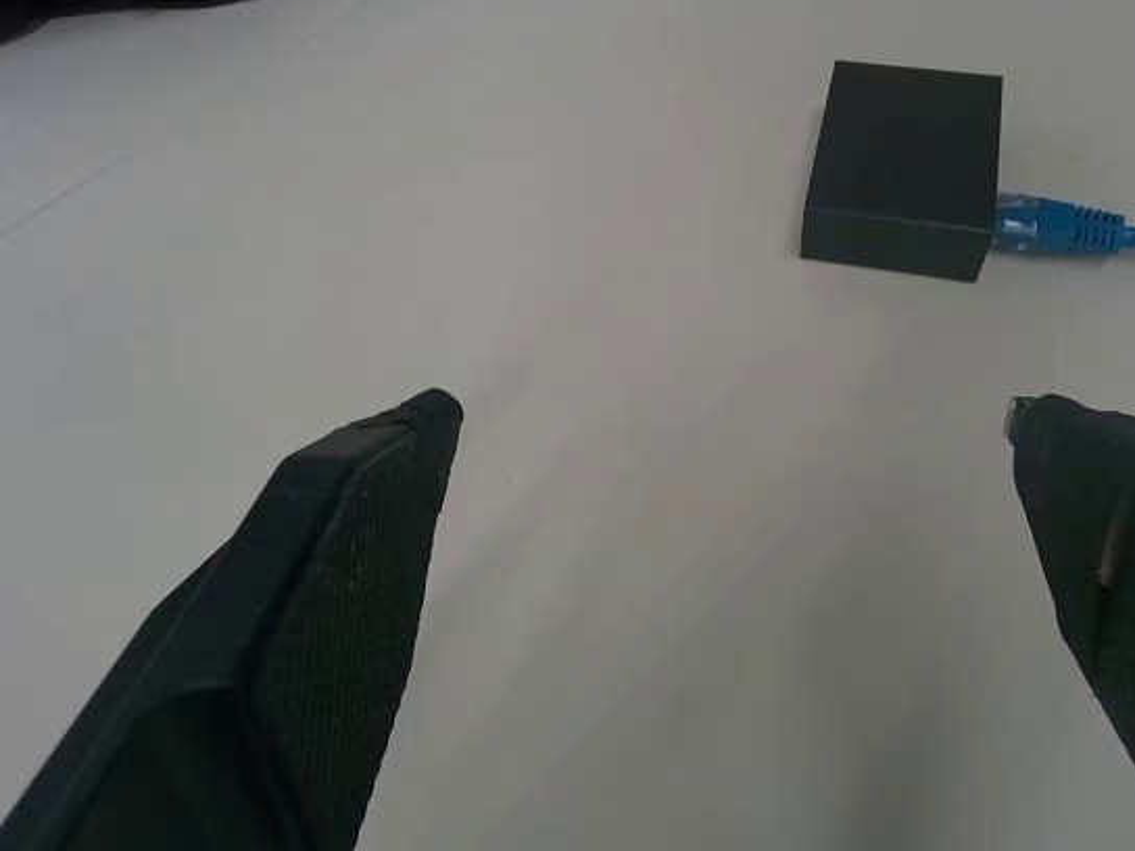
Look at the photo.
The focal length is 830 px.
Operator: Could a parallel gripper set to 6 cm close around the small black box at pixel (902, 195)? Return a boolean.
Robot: true
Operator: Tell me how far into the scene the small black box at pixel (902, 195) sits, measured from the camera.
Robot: 19.3 cm
